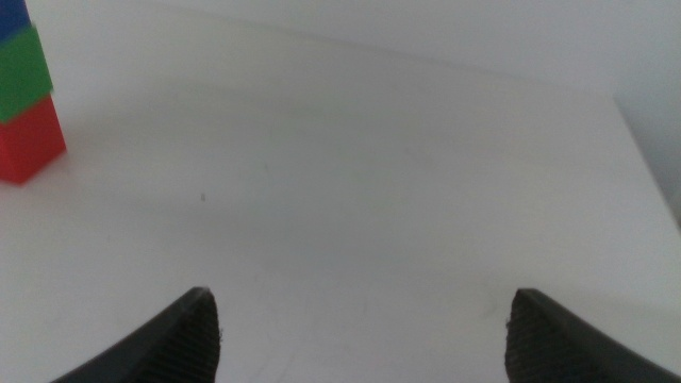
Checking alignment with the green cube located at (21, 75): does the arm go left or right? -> left
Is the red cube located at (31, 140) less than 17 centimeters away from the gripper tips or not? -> no
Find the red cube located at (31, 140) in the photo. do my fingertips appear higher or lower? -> lower
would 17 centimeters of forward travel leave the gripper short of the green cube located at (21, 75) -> yes
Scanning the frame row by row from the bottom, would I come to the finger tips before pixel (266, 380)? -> no
